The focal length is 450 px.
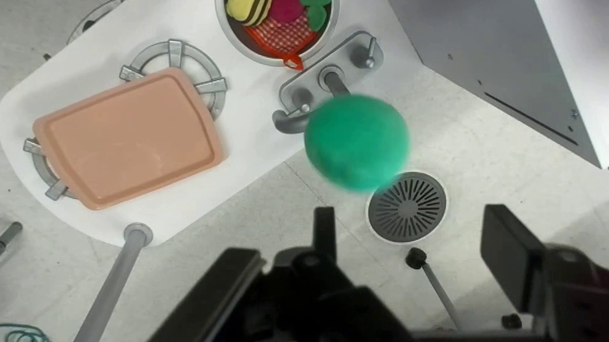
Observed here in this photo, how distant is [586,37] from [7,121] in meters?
0.692

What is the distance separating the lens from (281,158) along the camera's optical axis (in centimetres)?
68.8

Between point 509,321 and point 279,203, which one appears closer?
point 279,203

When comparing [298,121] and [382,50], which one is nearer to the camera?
[298,121]

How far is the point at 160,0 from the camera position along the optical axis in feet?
1.984

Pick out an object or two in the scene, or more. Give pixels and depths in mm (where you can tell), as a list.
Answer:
- green ball (357, 142)
- pink tray (128, 140): 642 mm
- floor drain (406, 209): 1219 mm
- box (482, 50): 387 mm
- tap (335, 79): 607 mm

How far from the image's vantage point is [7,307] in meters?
1.314

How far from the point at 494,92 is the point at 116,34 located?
479mm

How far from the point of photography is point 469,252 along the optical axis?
1.285 meters

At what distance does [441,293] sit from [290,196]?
471 mm

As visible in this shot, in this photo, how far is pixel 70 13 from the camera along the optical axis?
1020mm

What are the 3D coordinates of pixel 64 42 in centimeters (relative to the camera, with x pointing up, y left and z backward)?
(28.3, 52.6, -104.3)

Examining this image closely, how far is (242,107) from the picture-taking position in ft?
2.151

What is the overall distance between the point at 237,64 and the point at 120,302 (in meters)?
0.970

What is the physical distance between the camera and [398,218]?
1227 millimetres

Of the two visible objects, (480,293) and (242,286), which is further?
(480,293)

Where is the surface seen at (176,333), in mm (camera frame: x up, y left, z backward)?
(-34, 27, -95)

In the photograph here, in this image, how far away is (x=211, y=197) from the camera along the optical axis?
2.320 ft
